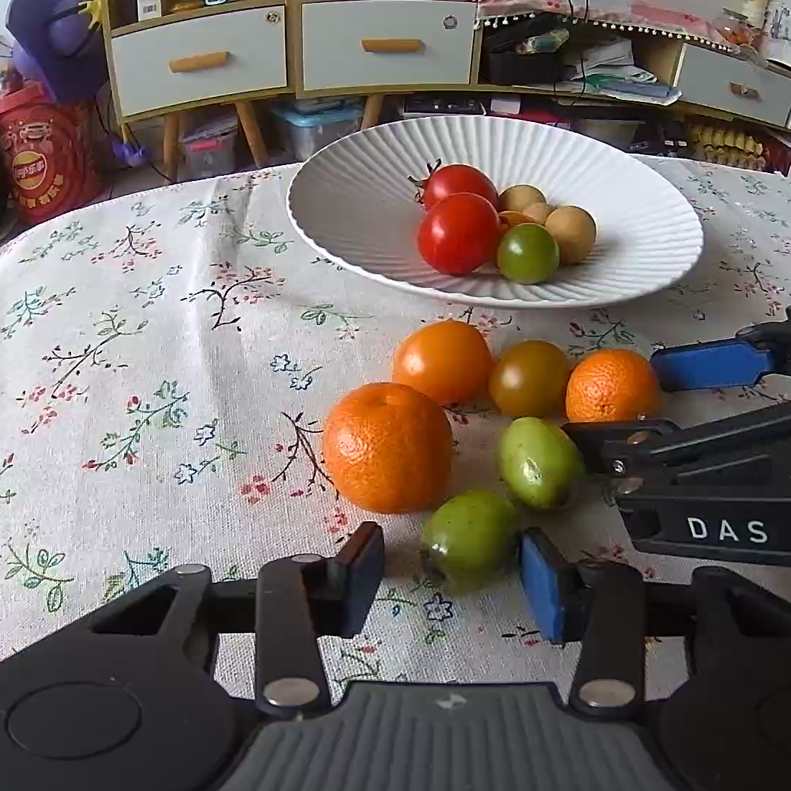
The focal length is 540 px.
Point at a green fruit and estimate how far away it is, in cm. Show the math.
Location: (540, 461)
Opposite edges: (505, 429), (570, 494)
Size in the image = √((570 − 505)² + (494 − 429)²) = 92 px
Physical size ≈ 3.1 cm
Distance = focal length × physical size / size in the image = 540 × 3.1 / 92 = 18.2 cm
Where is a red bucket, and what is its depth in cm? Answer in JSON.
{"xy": [45, 147], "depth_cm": 82.4}
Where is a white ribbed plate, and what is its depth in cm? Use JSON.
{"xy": [352, 205], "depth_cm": 26.1}
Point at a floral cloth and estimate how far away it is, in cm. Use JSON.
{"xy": [125, 406], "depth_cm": 19.7}
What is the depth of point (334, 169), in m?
0.27
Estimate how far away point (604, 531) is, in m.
0.18
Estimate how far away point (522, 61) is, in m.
0.99
